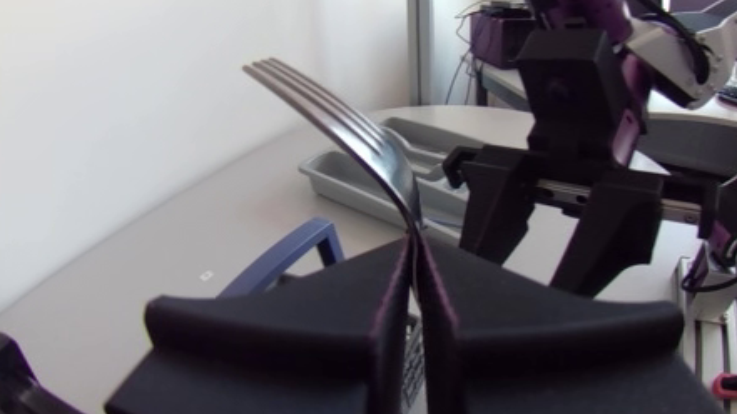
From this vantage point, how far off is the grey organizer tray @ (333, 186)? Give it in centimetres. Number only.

63.1

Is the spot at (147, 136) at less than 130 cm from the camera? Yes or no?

Yes

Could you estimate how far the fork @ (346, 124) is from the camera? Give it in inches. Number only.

3.9

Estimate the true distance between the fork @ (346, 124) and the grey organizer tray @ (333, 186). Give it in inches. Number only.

21.1

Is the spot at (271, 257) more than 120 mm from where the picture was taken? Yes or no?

Yes

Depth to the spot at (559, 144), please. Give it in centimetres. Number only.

17.3

